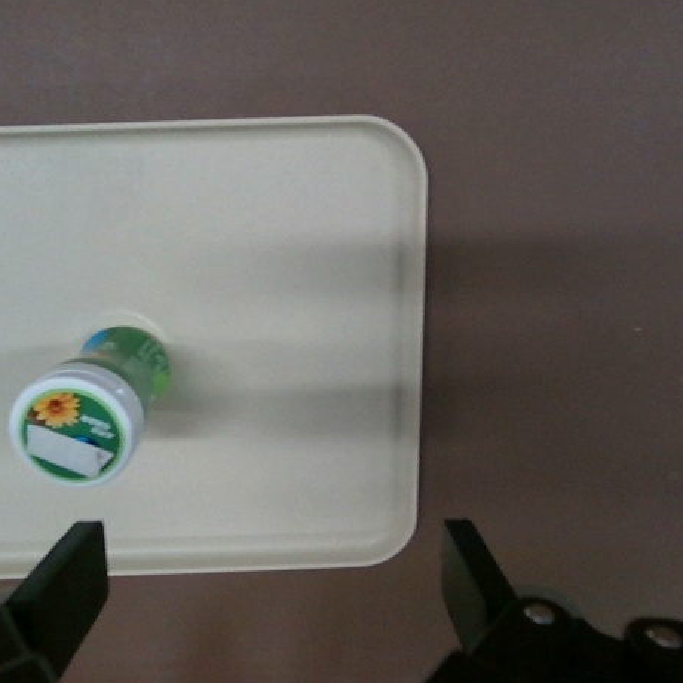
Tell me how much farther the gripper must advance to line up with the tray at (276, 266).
The remaining forward travel before the fingers are even with the tray at (276, 266) is 17 centimeters.
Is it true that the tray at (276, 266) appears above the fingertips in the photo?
Yes.
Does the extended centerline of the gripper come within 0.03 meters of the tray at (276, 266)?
No.
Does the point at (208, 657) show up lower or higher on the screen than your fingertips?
The point at (208, 657) is lower in the image.
